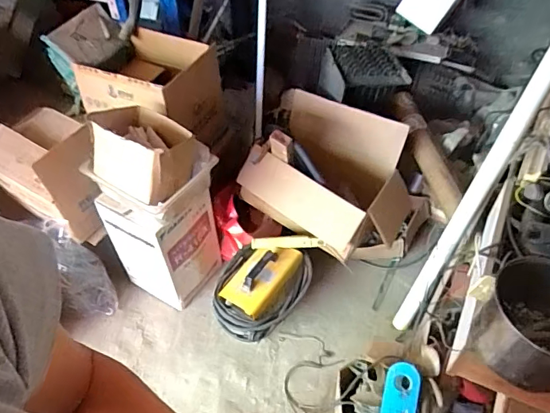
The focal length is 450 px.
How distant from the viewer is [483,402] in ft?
3.54

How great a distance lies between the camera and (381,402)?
3.424 feet

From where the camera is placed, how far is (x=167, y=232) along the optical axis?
122.9cm

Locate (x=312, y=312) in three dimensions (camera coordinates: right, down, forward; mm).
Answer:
(129, 372, 1541)

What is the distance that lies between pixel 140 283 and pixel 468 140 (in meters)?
1.26

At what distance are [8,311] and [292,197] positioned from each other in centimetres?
124.6

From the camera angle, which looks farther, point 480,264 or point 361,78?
point 361,78

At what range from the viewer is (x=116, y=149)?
114.2 cm

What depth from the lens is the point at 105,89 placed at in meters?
1.36

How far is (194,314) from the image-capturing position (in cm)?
153.7

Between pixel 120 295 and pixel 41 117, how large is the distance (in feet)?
2.11

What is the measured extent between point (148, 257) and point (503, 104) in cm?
137.1

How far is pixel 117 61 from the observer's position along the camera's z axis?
1.61m

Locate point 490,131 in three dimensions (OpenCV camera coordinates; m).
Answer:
(0.771, -0.266, 1.664)

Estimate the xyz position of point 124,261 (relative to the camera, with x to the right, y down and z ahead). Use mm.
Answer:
(-509, 187, 1491)

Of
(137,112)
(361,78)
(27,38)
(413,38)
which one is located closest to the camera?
(137,112)

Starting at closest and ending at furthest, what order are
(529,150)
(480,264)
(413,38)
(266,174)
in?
(480,264) < (529,150) < (266,174) < (413,38)

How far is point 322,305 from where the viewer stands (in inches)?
61.56

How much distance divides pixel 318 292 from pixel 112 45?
1081 millimetres

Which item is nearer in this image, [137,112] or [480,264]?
[480,264]

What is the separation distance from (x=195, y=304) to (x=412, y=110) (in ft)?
3.50

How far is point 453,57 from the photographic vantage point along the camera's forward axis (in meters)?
1.83

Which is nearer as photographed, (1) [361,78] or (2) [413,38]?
(1) [361,78]
